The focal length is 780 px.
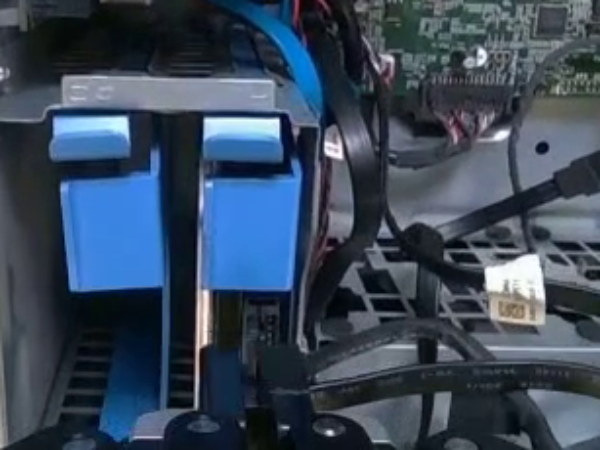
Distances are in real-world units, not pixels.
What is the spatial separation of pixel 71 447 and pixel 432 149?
22.1cm

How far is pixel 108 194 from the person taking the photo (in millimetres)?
161

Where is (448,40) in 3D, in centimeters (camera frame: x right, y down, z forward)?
(5.6, -7.0, 29.6)

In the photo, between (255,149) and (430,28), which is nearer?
(255,149)

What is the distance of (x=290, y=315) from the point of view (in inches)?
7.26

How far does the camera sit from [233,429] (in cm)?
11.7

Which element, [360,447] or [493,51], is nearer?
[360,447]

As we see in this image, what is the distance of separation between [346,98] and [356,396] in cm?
7.4

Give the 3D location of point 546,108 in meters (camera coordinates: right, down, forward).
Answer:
(0.098, -0.047, 0.323)

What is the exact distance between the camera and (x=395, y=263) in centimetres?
30.7

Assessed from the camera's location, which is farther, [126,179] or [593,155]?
[593,155]

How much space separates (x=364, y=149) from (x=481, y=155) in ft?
0.46

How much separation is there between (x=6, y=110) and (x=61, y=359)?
132 millimetres

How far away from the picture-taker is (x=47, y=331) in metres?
0.23

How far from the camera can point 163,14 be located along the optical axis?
0.22 metres

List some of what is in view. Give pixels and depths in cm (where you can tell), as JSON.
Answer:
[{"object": "black wire", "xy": [581, 173]}, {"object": "disk", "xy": [255, 227], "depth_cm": 16.8}]

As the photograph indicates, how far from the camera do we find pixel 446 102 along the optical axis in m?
0.30

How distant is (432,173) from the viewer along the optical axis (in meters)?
0.33
